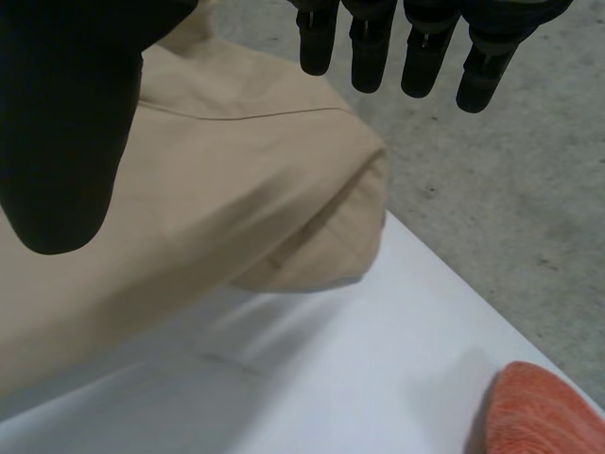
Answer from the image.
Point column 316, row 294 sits 0.33 metres from the camera.
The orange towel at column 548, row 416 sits 0.30 metres from the camera.
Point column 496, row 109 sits 0.57 metres from the camera.
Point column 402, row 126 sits 0.64 metres from the camera.
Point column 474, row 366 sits 0.40 metres from the camera.
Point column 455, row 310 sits 0.49 metres from the camera.
